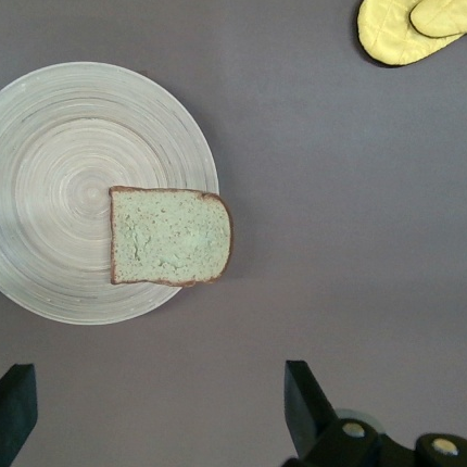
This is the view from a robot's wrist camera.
Between the bread and the plate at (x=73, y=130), my fingertips are closest to the bread.
